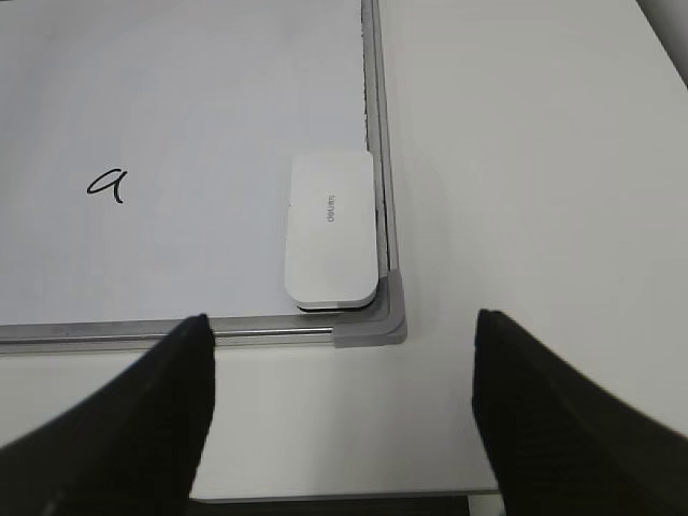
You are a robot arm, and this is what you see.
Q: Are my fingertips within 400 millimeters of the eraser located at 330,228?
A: Yes.
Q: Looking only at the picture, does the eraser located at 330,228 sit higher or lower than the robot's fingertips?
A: Higher.
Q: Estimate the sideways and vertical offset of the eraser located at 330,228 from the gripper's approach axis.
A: Left by 3 millimeters; down by 80 millimeters.
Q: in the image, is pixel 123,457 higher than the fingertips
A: No.
